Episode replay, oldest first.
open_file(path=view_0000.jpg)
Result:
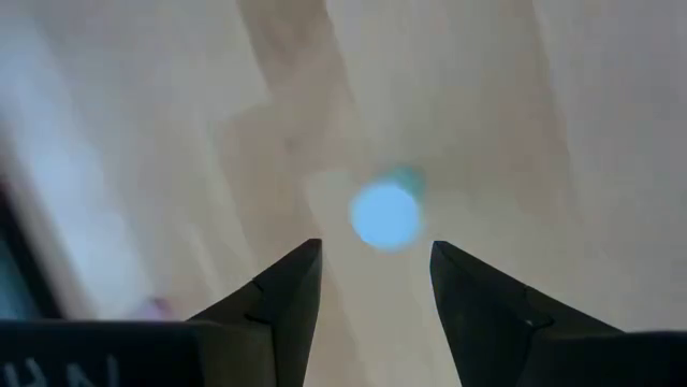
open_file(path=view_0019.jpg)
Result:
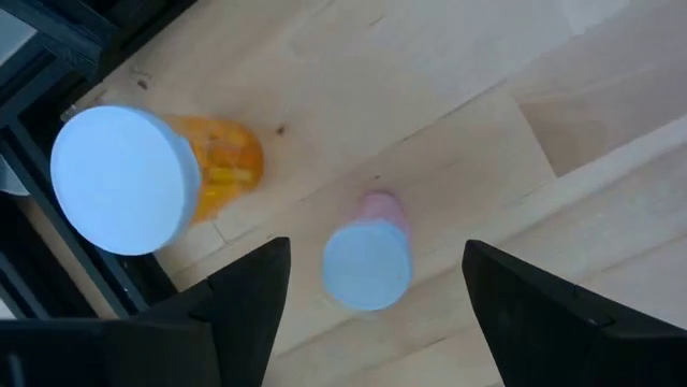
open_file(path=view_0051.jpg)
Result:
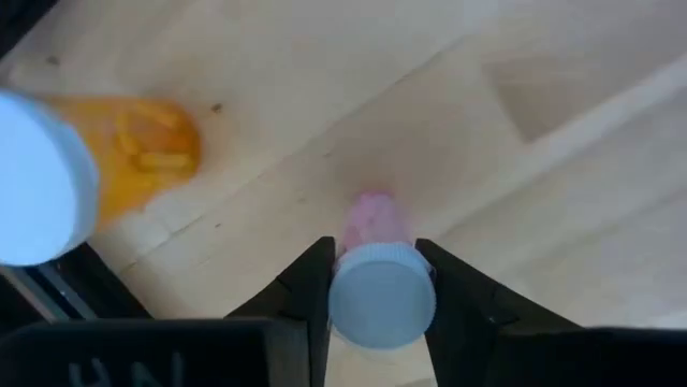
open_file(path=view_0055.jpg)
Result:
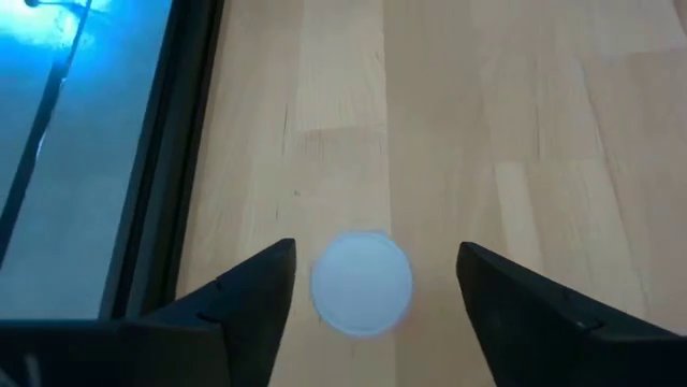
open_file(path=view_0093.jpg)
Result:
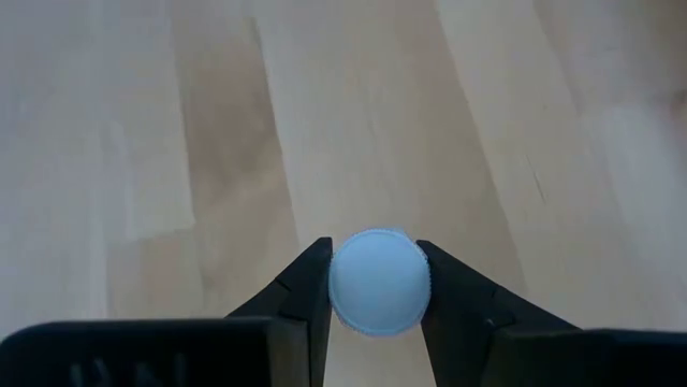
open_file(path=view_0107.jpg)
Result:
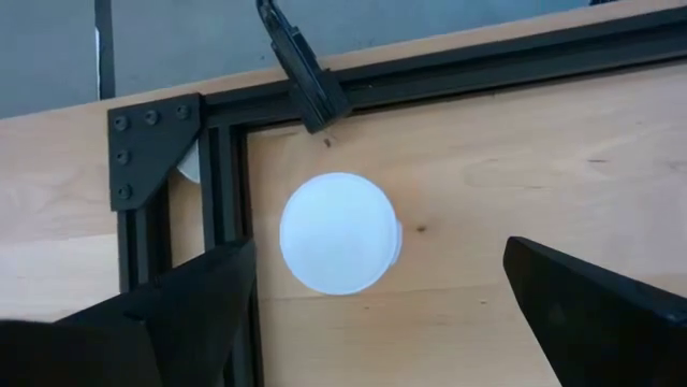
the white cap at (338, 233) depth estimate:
12.7cm.
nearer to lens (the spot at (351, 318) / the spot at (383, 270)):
The spot at (383, 270).
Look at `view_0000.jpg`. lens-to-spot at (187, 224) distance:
23.7cm.
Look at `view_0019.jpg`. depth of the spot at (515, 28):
13.6cm.
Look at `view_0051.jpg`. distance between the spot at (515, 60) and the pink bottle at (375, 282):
9.8cm.
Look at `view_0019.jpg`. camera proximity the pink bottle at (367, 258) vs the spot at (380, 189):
The pink bottle at (367, 258).
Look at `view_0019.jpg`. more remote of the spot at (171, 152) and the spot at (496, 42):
The spot at (496, 42).
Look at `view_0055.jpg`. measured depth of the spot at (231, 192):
17.0cm.
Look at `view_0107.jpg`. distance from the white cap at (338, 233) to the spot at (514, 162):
11.0cm.
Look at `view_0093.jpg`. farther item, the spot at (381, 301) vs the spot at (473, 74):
The spot at (473, 74).
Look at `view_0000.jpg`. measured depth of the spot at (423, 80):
17.8cm.
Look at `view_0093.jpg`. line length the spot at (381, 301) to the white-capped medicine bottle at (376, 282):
0.5cm.
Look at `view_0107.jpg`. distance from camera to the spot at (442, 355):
18.0cm.
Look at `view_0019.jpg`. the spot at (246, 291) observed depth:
7.3cm.
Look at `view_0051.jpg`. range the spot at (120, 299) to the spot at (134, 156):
9.9cm.
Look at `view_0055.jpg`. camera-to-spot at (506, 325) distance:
7.9cm.
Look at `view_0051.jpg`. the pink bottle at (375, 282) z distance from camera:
7.9cm.
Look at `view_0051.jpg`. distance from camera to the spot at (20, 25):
13.5cm.
